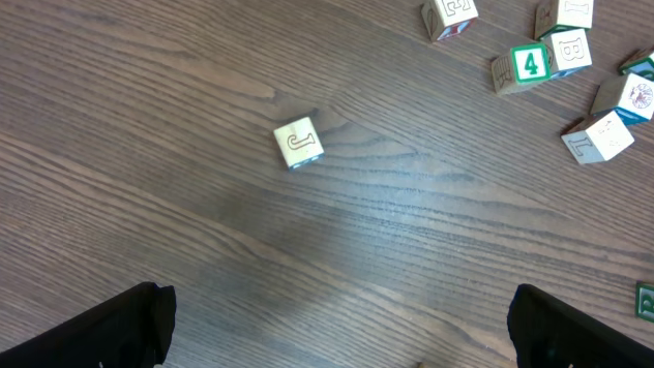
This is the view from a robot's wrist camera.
In this image, the depth of pixel (580, 206) is roughly 29.5 cm.
Seen from the camera, pixel (457, 122) lies at a depth of 29.4 cm.
The distance between the camera and pixel (592, 103) comes out to 30.0 cm.
Of pixel (531, 355) and pixel (362, 210), the shallower in depth is pixel (531, 355).
The camera is separated from pixel (332, 264) by 28.3 cm.
In the real scene, pixel (162, 78) and pixel (580, 206) are separated by 38.0 cm, point to point.
